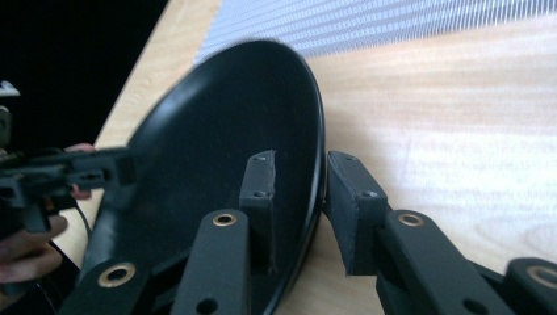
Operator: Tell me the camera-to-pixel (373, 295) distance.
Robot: ~133 mm
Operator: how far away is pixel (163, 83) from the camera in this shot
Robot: ~374 mm
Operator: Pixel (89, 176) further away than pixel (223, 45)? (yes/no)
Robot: no
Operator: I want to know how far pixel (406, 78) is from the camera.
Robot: ~169 mm
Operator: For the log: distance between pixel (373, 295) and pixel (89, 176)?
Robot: ~205 mm
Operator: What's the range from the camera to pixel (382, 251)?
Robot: ~71 mm
